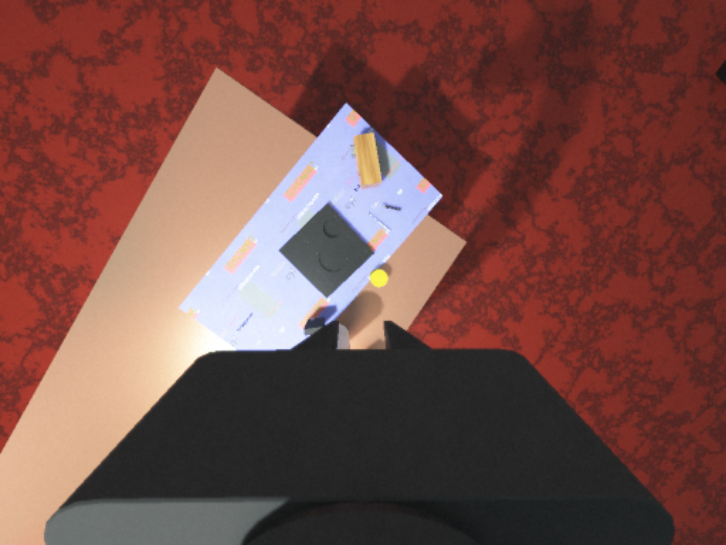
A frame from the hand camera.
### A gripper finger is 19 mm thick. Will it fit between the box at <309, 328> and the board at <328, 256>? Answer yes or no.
yes

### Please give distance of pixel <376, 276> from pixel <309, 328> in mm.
148

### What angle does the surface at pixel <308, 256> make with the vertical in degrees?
90

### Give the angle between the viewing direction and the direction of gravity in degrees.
9

